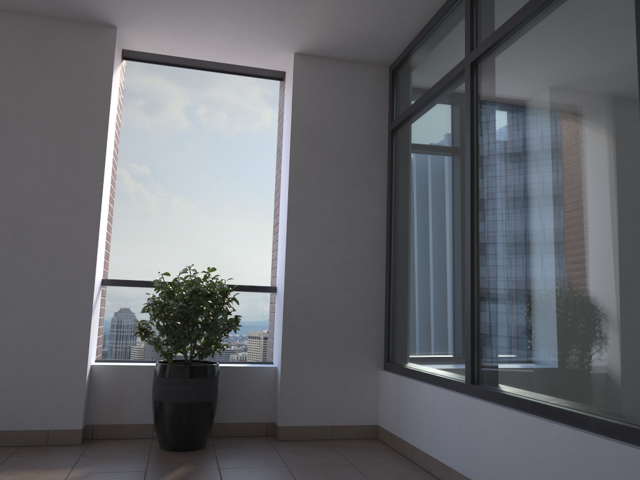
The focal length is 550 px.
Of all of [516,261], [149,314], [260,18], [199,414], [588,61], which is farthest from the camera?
[149,314]

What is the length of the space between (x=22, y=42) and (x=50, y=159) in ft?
2.77

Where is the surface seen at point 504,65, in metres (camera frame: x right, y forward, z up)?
(0.95, 2.86, 0.90)

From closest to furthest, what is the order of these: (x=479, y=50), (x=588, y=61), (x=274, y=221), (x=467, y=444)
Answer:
(x=588, y=61) < (x=467, y=444) < (x=479, y=50) < (x=274, y=221)

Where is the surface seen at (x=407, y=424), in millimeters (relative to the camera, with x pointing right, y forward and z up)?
(566, 3601, -1196)

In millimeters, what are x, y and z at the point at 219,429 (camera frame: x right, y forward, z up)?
(-724, 3978, -1361)

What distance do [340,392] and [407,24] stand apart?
8.71 feet

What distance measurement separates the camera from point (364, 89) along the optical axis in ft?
14.5

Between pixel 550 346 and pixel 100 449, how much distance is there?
2.80 m

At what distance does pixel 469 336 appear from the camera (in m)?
2.97

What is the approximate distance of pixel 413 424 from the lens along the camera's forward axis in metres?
3.51

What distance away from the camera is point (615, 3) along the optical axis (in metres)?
2.12

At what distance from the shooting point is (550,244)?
241cm

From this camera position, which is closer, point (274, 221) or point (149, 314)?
point (149, 314)

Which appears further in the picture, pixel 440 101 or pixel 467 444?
pixel 440 101

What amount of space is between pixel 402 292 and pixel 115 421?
7.19ft

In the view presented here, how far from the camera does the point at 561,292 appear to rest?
232 centimetres

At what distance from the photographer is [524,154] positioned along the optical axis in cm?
264

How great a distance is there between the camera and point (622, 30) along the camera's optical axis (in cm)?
208

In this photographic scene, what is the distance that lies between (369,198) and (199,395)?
6.27ft

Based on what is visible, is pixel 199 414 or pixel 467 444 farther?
pixel 199 414

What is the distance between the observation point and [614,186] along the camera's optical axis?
2064mm

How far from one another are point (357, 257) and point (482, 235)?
1.40 metres
